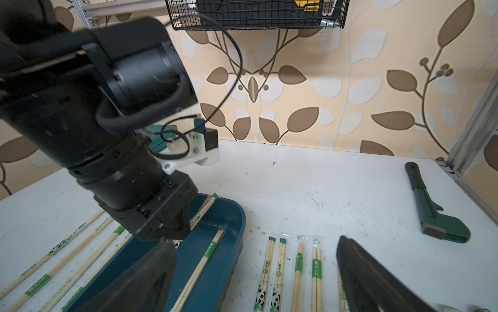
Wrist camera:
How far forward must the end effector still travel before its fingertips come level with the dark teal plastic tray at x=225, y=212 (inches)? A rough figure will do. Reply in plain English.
The approach-axis offset between the TCP and the dark teal plastic tray is 7 inches.
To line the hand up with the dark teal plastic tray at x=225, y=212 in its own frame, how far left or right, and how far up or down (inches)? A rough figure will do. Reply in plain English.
Aligning the claw with the dark teal plastic tray at x=225, y=212 in the tool frame takes 2 inches left and 6 inches down.
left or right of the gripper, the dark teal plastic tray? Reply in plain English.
Relative to the gripper, the dark teal plastic tray is on the left.
